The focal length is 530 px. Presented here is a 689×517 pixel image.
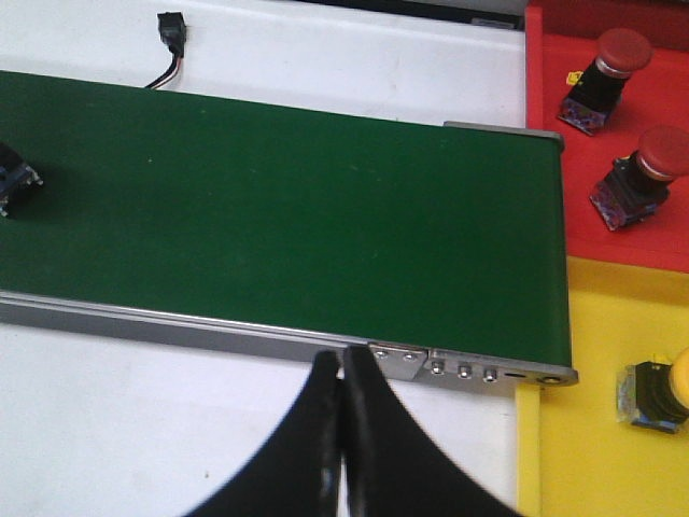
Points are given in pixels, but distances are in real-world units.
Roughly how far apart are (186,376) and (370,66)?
293 mm

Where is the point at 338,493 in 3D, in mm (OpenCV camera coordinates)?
(0, 30, 65)

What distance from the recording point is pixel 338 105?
17.28 inches

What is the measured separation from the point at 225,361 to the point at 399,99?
25.2cm

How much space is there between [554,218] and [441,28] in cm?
24.2

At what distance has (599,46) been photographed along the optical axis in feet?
1.221

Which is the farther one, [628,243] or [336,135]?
[628,243]

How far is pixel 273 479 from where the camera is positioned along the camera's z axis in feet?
0.223

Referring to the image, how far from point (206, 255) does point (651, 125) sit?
370 millimetres

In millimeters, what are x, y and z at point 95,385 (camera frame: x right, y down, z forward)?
(-155, 88, 337)

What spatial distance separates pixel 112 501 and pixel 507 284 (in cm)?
25.9

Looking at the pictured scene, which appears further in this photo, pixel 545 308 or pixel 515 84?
pixel 515 84

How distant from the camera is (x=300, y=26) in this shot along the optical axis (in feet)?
1.560

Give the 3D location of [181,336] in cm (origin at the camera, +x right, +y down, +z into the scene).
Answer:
(-9.6, 5.4, 32.0)

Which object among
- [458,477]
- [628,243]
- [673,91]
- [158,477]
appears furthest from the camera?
[673,91]

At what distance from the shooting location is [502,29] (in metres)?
0.481

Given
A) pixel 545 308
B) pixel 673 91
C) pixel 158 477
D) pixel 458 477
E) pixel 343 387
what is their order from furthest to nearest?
pixel 673 91 > pixel 158 477 > pixel 545 308 > pixel 343 387 > pixel 458 477

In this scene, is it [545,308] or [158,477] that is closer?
[545,308]

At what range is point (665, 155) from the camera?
32.8 cm

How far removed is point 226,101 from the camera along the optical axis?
348mm

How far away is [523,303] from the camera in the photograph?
0.296 metres

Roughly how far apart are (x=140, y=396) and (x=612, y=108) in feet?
1.284

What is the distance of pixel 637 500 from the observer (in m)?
0.315
